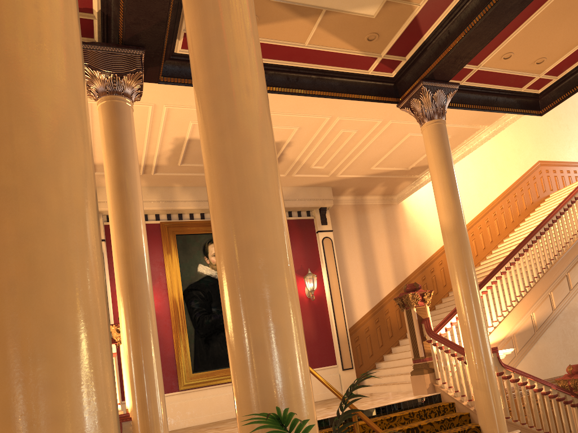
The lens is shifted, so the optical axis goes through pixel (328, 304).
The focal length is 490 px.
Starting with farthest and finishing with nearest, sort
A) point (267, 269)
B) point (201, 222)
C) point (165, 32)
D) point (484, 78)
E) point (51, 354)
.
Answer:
point (201, 222) > point (484, 78) > point (165, 32) > point (267, 269) > point (51, 354)

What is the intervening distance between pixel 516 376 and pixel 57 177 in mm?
6705

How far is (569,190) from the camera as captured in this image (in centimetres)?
1402

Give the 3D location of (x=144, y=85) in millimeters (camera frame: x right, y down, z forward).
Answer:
(-2493, -2931, 6578)

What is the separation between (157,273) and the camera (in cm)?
985

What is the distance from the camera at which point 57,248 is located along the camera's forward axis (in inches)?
42.0

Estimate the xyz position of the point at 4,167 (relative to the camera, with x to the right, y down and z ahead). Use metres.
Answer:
(-0.68, -0.29, 1.03)

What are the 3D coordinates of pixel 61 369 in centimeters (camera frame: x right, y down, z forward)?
(-55, 14, 102)

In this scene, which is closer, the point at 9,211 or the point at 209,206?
the point at 9,211

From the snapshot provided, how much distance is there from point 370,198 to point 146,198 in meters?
5.49

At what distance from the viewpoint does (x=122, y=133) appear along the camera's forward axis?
517 centimetres

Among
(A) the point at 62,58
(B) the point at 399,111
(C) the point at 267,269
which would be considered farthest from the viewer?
(B) the point at 399,111

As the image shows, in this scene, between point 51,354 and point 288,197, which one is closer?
point 51,354

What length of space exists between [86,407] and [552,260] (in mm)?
9600

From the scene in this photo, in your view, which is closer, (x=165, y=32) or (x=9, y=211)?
(x=9, y=211)

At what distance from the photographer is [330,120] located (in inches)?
329

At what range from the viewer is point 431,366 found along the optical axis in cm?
769

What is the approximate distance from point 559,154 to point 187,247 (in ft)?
40.3

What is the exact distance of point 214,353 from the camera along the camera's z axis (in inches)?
394

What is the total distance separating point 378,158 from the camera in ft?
33.7

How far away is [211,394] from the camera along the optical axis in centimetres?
984

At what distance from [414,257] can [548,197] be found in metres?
5.40

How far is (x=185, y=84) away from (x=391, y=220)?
24.5ft
